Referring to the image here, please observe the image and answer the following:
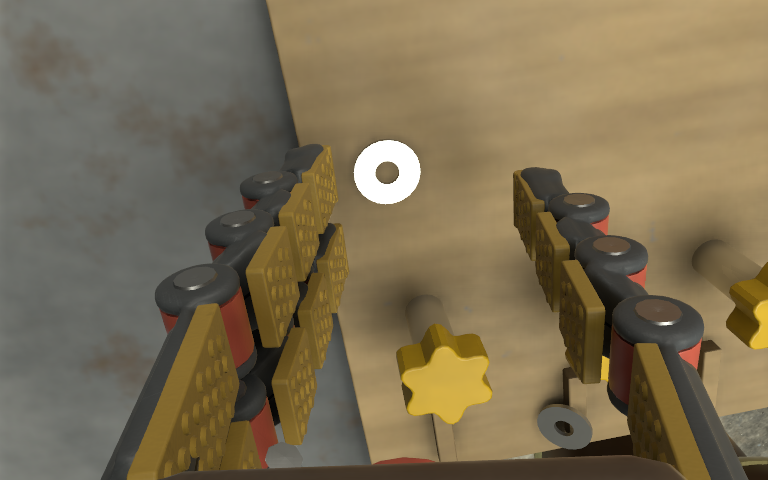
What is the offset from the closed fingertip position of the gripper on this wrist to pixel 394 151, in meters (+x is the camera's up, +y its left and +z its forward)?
(0.029, 0.008, 0.042)

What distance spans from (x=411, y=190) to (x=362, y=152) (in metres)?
0.023

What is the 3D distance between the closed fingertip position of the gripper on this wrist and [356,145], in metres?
0.057

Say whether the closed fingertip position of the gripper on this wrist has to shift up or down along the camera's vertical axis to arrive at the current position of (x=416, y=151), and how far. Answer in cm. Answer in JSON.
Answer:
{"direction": "up", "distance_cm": 2.9}

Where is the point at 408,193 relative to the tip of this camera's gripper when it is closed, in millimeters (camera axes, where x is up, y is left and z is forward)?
(15, 3, 50)

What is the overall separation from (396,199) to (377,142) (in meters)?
0.023

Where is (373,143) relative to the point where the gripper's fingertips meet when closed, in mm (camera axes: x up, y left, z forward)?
(32, 16, 41)

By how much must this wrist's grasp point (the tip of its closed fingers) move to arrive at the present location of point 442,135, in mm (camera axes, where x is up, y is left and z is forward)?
(35, -9, 44)

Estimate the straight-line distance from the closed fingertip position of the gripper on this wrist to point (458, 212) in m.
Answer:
0.060

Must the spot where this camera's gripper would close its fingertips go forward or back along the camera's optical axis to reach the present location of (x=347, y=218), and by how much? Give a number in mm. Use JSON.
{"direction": "forward", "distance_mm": 54}

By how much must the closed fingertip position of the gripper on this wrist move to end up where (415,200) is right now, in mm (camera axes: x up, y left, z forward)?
(12, 0, 53)

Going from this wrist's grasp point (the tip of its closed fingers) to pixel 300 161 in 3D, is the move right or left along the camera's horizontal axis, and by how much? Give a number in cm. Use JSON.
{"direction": "left", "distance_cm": 3.5}

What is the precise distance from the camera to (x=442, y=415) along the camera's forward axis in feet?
0.670

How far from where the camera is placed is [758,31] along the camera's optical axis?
208 mm

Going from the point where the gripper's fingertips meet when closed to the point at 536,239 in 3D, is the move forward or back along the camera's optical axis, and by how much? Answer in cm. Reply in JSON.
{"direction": "back", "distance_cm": 1.9}

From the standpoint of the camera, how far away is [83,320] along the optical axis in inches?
9.54

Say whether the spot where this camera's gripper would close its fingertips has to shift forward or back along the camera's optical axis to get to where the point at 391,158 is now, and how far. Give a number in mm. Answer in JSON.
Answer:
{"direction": "forward", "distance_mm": 43}

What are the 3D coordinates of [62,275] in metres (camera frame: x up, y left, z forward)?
(-0.014, 0.126, 0.233)

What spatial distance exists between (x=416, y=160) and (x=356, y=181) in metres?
0.023

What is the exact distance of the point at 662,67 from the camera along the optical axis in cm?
21.0
